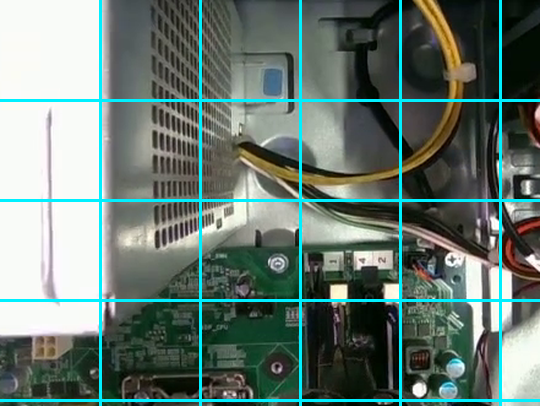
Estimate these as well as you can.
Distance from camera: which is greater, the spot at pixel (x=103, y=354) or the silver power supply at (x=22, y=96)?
The spot at pixel (x=103, y=354)
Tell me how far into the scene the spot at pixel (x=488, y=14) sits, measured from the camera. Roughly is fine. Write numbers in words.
Twenty centimetres
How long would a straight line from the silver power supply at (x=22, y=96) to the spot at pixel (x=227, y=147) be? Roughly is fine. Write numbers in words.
Ten centimetres
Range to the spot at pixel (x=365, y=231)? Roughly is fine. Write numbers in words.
Twenty-one centimetres
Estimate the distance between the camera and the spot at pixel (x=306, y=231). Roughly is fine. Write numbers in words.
Twenty-one centimetres
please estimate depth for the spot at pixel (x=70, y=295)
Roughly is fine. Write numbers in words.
Six centimetres
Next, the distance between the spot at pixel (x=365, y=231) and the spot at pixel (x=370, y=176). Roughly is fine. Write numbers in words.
Five centimetres
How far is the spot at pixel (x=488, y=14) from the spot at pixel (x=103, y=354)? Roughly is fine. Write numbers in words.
Twenty-two centimetres
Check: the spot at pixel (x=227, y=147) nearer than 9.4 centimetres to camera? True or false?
False
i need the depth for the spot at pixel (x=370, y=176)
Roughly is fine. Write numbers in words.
Sixteen centimetres
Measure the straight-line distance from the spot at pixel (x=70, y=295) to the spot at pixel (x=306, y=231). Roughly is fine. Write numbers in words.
Sixteen centimetres
